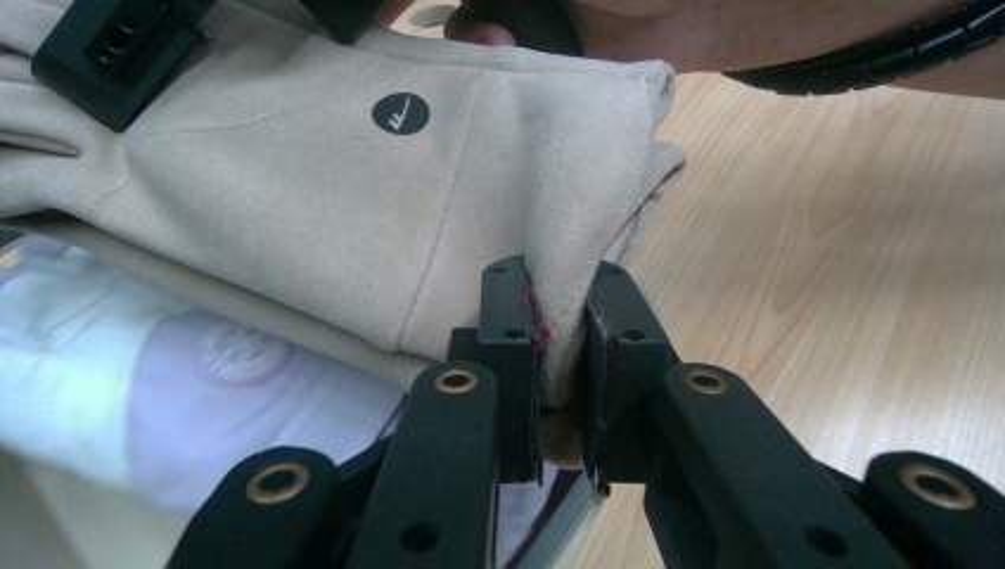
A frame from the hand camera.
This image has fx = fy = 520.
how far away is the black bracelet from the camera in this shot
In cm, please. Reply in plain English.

It's 15.3 centimeters away.

